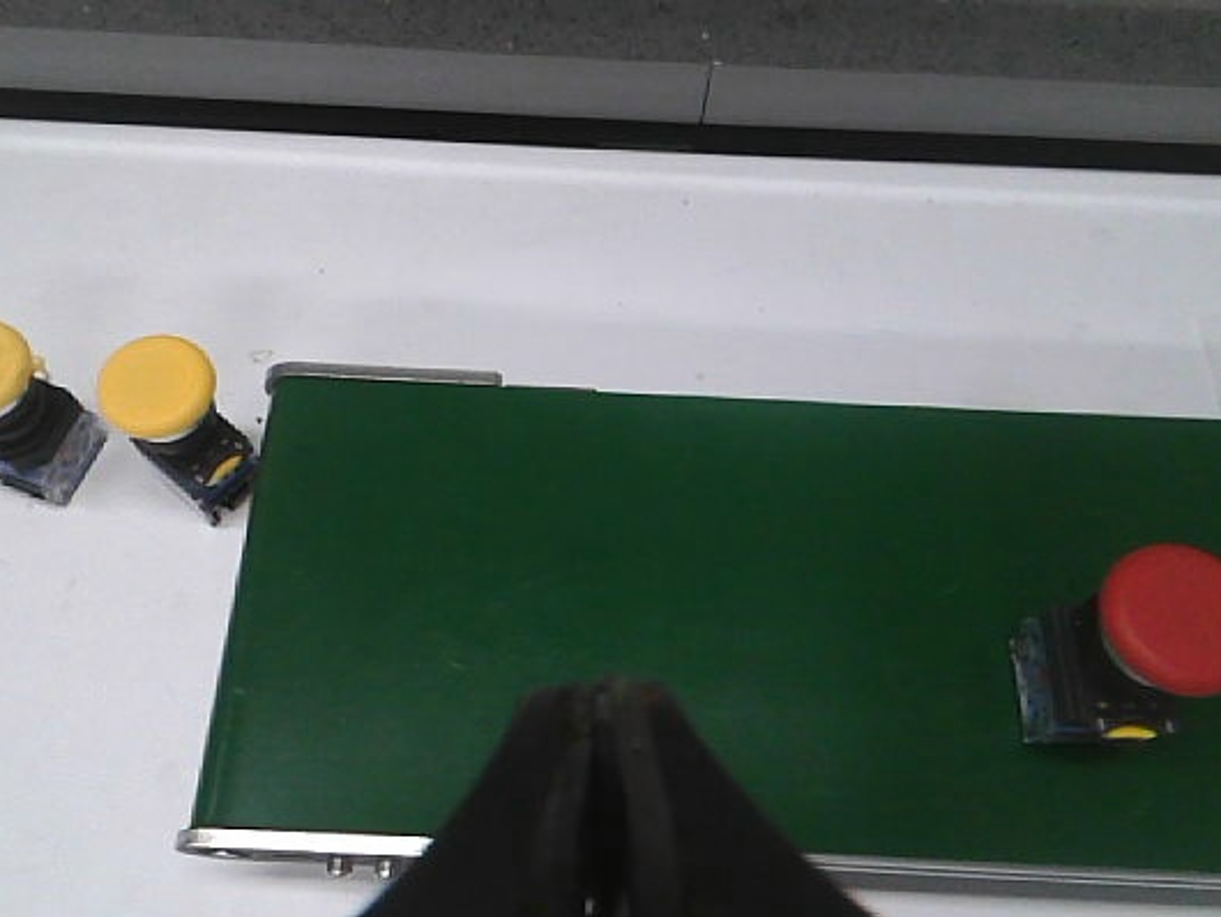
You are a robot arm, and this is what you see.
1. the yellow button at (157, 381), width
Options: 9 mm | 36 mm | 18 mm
36 mm
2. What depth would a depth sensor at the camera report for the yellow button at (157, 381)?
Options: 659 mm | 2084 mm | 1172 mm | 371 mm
371 mm
